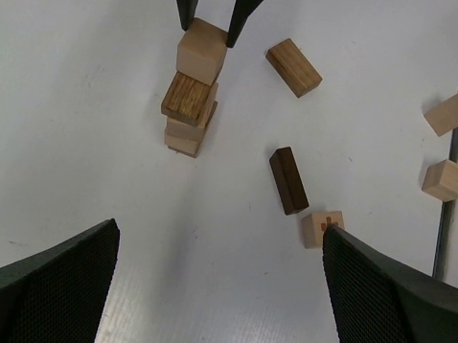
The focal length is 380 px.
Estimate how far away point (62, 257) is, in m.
0.105
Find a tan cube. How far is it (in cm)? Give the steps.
Pixel: (446, 179)
Opposite edges: (437, 198), (455, 163)
Apparent size = √((455 - 437)² + (198 - 163)²) = 39 px
Physical size ≈ 4.0 cm
Distance from the camera = focal length × physical size / apparent size = 380 × 4.0 / 39 = 39.0 cm
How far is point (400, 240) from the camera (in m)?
0.378
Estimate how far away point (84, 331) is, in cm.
11.9
